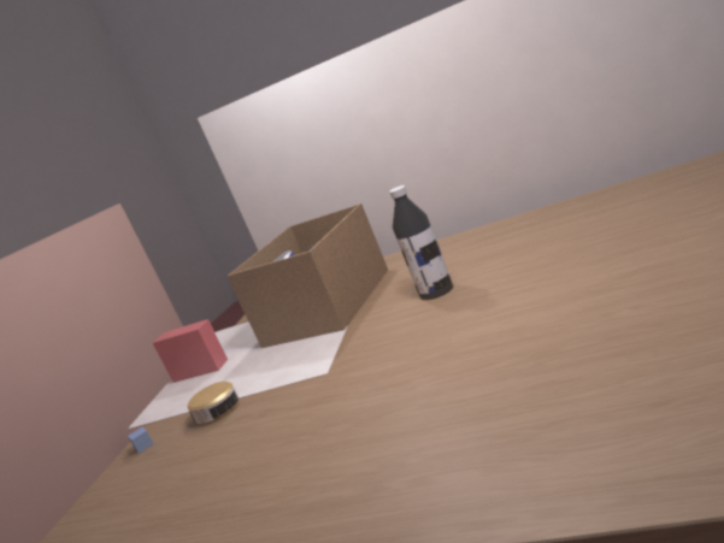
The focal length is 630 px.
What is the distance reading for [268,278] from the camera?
122.5 centimetres

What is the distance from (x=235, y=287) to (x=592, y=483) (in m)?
0.831

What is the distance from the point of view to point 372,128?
1.582 meters

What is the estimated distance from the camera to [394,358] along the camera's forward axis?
1.016 metres

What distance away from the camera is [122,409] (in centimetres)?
152.1

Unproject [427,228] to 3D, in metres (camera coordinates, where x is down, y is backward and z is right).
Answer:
(-0.080, -1.159, 0.120)

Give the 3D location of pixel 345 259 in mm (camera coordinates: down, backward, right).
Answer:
(-25, -1289, -35)

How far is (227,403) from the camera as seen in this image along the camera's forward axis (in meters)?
1.056

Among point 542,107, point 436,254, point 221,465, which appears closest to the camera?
point 221,465

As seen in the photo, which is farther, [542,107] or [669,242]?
[542,107]

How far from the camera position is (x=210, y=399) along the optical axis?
105.6 cm

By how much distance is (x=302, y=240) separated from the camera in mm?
1510

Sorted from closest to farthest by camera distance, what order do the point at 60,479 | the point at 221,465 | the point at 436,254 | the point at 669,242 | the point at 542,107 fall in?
the point at 221,465 → the point at 669,242 → the point at 436,254 → the point at 60,479 → the point at 542,107

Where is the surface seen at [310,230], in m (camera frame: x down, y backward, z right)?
(-0.098, -1.493, -0.124)

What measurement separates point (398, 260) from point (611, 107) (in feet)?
1.978

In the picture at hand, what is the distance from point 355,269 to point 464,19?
639mm

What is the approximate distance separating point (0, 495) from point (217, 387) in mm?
490

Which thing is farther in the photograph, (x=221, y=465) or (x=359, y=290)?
(x=359, y=290)

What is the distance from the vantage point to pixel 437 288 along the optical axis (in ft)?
3.877

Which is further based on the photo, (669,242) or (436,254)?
(436,254)

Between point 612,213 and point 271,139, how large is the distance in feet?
2.858

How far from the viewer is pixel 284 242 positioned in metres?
1.466

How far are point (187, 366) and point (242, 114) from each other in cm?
70.6
